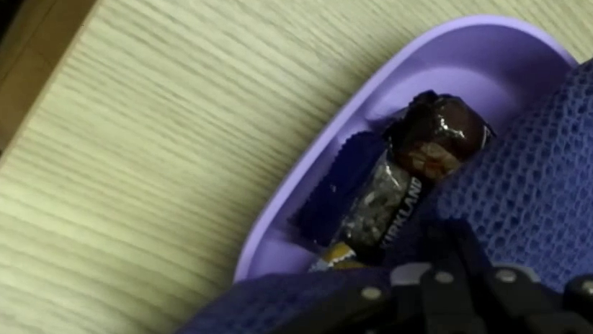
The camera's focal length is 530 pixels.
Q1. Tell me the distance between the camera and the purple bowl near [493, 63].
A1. 21.5 cm.

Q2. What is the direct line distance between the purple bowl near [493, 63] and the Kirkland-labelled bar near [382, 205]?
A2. 8.0 cm.

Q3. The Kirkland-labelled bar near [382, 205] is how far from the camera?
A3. 19.0 cm.

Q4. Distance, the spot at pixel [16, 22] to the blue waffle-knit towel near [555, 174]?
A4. 84.5 cm.

